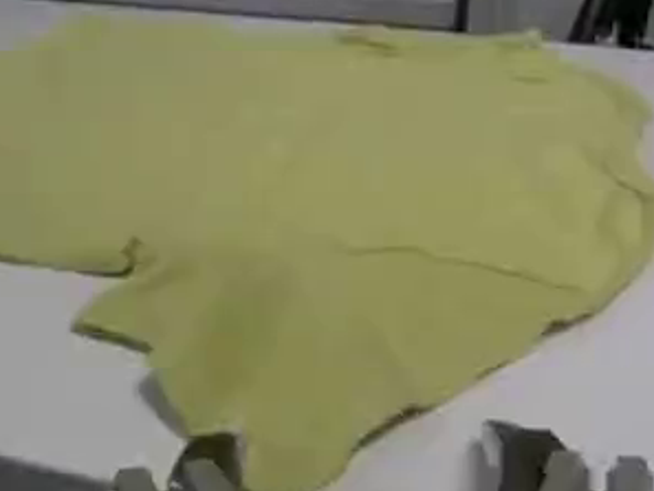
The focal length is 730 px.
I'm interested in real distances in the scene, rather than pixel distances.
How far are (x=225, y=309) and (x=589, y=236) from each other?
7.02 inches

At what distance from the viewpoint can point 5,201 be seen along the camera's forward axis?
386 mm

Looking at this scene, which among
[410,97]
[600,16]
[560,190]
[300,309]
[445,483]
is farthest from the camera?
[600,16]

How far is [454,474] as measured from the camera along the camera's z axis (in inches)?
8.70

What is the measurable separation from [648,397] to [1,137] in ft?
1.31

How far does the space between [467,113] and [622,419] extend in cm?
30.2

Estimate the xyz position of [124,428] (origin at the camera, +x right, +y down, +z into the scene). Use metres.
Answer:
(-0.067, 0.060, 0.240)

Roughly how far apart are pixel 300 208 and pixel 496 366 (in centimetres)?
15.0

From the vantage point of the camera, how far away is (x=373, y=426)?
0.765ft

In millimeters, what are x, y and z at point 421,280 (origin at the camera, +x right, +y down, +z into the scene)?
(40, 15, 309)

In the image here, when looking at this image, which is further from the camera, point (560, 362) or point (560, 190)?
point (560, 190)

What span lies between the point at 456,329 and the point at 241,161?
0.659 feet

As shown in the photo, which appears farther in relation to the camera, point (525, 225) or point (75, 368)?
point (525, 225)

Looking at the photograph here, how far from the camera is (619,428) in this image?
0.24m

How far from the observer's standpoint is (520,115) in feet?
1.64

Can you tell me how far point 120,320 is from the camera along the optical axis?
28.8cm

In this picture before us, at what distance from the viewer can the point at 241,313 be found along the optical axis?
0.28 m

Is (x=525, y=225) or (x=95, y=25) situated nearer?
(x=525, y=225)

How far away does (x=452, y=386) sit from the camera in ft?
0.84

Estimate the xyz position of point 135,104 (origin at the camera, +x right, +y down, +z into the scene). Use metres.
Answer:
(-0.133, -0.097, 0.522)

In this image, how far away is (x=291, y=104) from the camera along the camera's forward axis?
525 millimetres

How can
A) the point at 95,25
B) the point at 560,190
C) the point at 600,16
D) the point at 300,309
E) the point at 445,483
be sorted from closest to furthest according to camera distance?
the point at 445,483, the point at 300,309, the point at 560,190, the point at 95,25, the point at 600,16

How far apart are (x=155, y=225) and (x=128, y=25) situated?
41.5 centimetres
